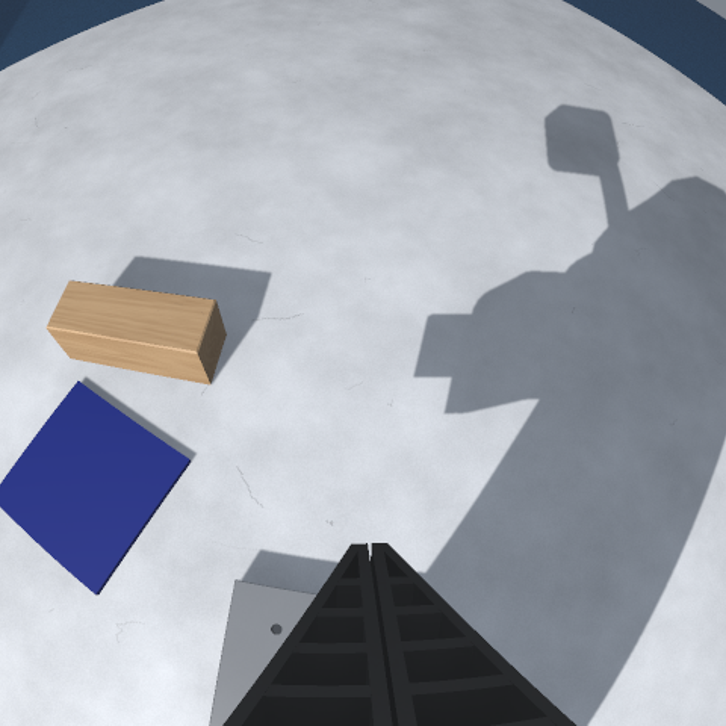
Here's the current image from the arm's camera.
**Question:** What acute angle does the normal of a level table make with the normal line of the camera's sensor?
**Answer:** 29°

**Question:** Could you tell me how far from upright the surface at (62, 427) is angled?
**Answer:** 90°

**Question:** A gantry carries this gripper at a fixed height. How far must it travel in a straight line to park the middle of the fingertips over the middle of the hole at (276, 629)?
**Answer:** 1.5 inches

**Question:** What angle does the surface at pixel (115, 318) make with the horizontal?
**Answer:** 0°

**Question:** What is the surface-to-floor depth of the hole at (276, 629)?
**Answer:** 0.3 inches

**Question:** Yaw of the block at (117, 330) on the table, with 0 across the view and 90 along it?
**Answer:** 8°

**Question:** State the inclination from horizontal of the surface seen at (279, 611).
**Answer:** 0°

